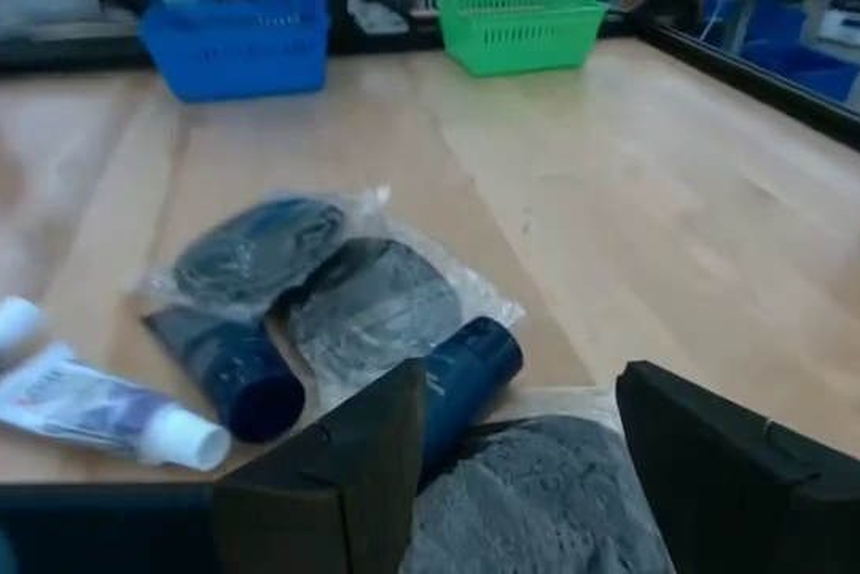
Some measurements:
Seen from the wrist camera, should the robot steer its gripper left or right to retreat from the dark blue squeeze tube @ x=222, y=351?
right
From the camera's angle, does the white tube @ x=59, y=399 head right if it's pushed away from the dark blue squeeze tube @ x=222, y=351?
no
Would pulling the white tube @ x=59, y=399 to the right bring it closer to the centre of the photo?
yes
